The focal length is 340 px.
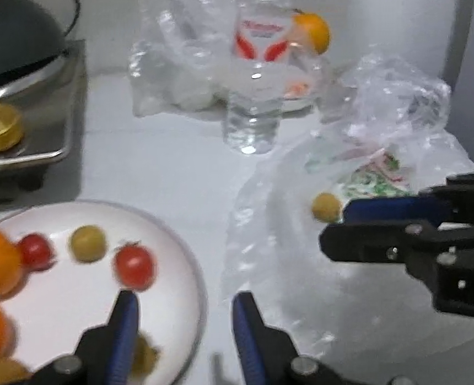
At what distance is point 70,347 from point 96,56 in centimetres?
58.2

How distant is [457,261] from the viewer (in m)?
0.087

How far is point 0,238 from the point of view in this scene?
0.569ft

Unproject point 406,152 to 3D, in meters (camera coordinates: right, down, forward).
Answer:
(0.196, -0.048, 0.352)

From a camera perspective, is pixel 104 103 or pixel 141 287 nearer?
pixel 141 287

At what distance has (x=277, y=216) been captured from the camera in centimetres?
28.1

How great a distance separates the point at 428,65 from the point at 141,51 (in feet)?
2.756

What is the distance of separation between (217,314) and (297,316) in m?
0.054

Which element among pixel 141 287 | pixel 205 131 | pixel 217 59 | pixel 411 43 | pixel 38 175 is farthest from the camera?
pixel 411 43

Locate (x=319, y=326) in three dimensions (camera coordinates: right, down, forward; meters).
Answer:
(0.058, 0.087, 0.208)

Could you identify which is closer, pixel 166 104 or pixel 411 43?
pixel 166 104

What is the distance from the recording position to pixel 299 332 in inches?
7.97

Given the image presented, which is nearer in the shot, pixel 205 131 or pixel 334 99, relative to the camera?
pixel 205 131

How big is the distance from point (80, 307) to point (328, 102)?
0.428m

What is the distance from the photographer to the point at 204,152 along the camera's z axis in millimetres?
380

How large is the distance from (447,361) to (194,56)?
1.306ft

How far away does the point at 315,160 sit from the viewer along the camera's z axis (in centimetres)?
33.5

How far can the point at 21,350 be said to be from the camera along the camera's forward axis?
0.153 m

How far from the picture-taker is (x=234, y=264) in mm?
240

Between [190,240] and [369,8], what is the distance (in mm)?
741

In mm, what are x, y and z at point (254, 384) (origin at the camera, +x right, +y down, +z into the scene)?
(6, 50, 78)

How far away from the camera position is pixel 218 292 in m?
0.224

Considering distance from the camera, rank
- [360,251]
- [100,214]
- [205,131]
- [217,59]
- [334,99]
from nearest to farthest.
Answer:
[360,251] → [100,214] → [217,59] → [205,131] → [334,99]
